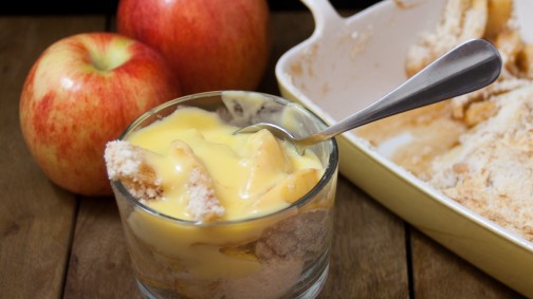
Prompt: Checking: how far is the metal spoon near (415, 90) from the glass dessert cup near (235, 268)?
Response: About 10.8 centimeters.

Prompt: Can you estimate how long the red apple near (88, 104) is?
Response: About 7.4 centimeters.

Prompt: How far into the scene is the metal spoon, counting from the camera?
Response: About 57.6 centimeters.

